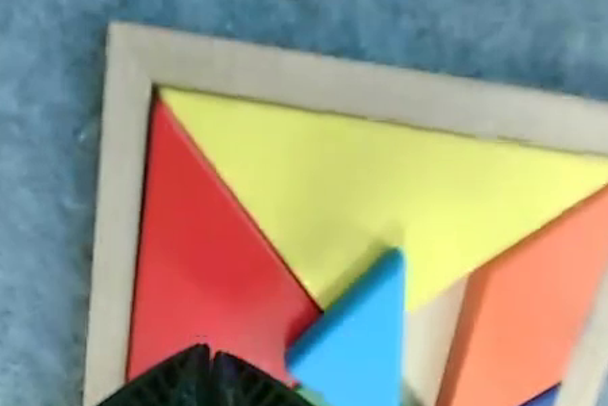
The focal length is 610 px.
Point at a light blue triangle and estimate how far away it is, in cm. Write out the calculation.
Pixel: (360, 347)
Opposite edges: (290, 347), (404, 354)
Size in pixels = √((404 - 290)² + (354 - 347)²) = 114 px
True size ≈ 2.5 cm
Distance from the camera = focal length × true size / size in pixels = 610 × 2.5 / 114 = 13.4 cm
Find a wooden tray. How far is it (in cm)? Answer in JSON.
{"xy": [119, 196], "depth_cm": 12.7}
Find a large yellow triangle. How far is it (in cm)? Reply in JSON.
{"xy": [373, 184], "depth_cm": 12.6}
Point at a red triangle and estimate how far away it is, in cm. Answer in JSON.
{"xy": [197, 265], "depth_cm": 13.2}
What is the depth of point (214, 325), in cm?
13.7
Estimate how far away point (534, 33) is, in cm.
12.5
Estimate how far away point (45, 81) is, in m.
0.128
